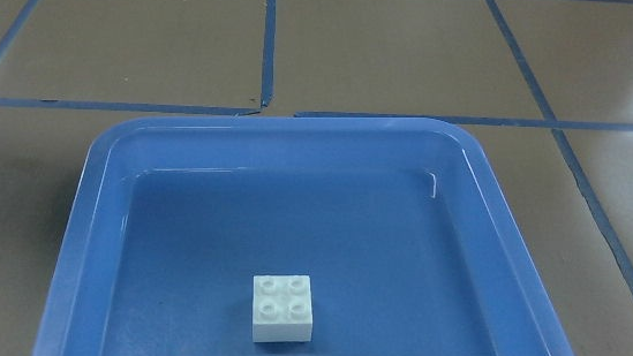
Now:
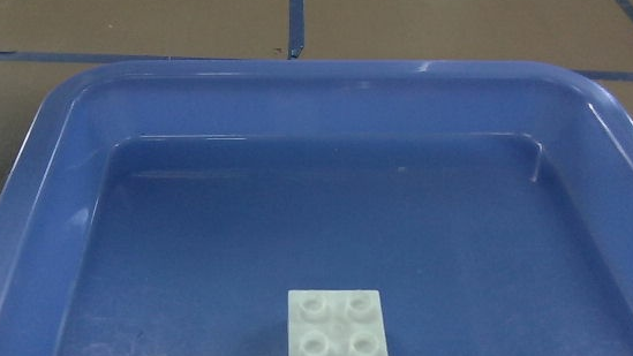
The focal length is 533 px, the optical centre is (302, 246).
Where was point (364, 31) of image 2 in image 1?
[319, 84]
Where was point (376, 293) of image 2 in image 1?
[307, 277]
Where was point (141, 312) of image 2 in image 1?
[161, 290]
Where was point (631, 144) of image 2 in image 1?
[482, 180]
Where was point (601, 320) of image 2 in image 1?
[454, 295]
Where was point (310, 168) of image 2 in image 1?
[274, 193]
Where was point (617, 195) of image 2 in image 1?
[472, 214]
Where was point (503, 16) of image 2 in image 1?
[425, 71]
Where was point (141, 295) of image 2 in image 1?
[160, 279]
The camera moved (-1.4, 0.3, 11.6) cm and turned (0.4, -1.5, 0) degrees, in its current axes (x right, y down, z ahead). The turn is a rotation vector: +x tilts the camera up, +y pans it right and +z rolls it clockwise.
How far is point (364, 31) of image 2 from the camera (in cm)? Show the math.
Same point in image 1: (319, 84)
Lens distortion: small
With the camera's turn undone = (319, 84) rotated by (-0.4, 1.5, 0) degrees = (333, 88)
Shift in y = 88 - 31 = 57 px
Pixels from centre = 88 - 246 = -158 px
Depth = (focal length · move down - pixels from centre · move ahead) / shift = (533 · 0.3 - (-158) · 11.6) / 57 = (159.9 - (-1832.8)) / 57 = 1992.7 / 57 = 35.0 cm
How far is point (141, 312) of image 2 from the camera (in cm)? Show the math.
Same point in image 1: (161, 290)
Lens distortion: small
With the camera's turn undone = (161, 290) rotated by (-0.4, 1.5, 0) degrees = (176, 293)
Shift in x = 176 - 141 = 35 px
Pixels from centre = 176 - 302 = -126 px
Depth = (focal length · move right - pixels from centre · move ahead) / shift = (533 · (-1.4) - (-126) · 11.6) / 35 = (-746.2 - (-1461.6)) / 35 = 715.4 / 35 = 20.4 cm
